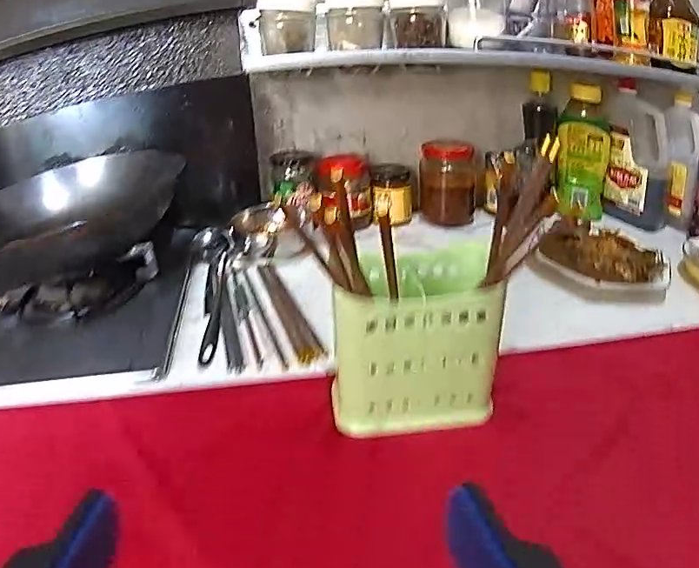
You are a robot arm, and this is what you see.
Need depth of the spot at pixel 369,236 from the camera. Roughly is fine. 85 cm
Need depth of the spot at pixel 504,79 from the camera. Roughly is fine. 85 cm
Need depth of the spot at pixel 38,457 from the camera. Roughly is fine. 41 cm
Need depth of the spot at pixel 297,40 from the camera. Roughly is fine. 70 cm
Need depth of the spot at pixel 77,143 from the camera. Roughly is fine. 78 cm
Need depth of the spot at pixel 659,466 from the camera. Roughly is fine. 39 cm
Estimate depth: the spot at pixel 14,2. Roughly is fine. 63 cm
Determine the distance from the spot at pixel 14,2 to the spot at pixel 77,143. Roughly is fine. 27 cm
